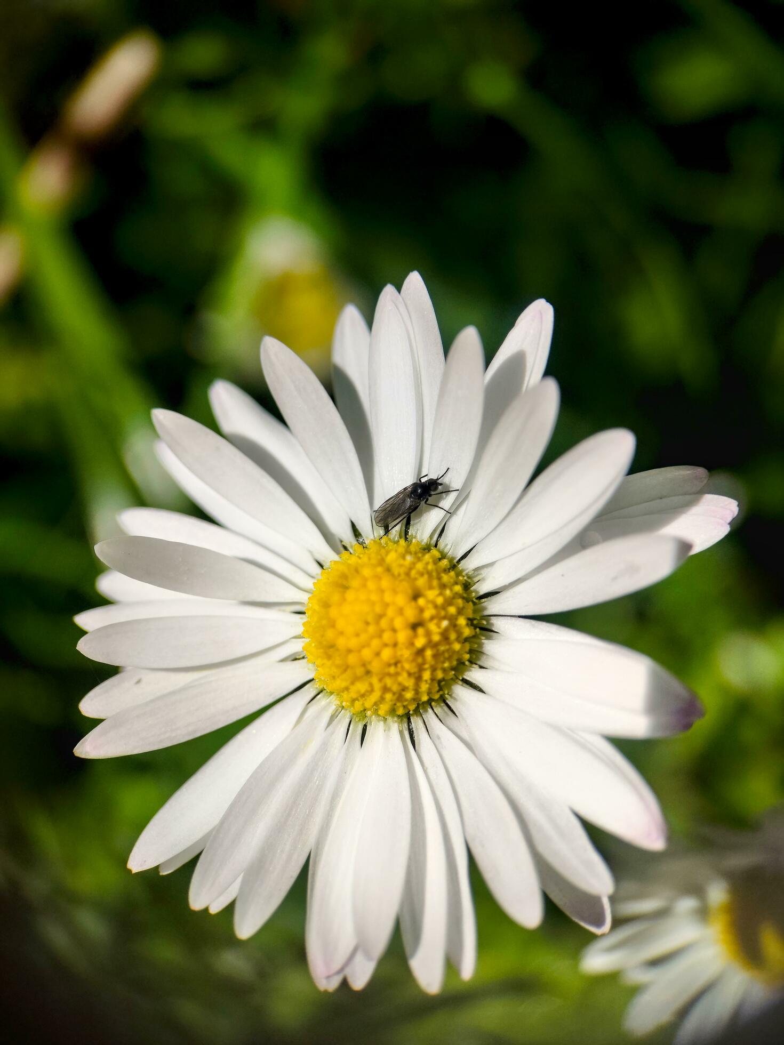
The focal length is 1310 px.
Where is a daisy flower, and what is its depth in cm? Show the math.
Pixel: (395, 645)
Endpoints: (333, 985), (416, 274)
Size in pixels = sqrt((416 - 333)^2 + (985 - 274)^2) = 716 px
Physical size ≈ 2.4 cm
Distance from the camera = focal length * physical size / size in pixels = 1310 * 2.4 / 716 = 4.4 cm
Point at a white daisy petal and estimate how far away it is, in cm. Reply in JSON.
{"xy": [454, 857], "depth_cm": 4.3}
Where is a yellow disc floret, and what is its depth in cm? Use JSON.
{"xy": [390, 627], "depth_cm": 4.5}
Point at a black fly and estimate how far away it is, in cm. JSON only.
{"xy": [410, 500], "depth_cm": 4.6}
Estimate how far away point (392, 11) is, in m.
0.07
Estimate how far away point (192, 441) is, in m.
0.04
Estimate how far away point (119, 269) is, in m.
0.08
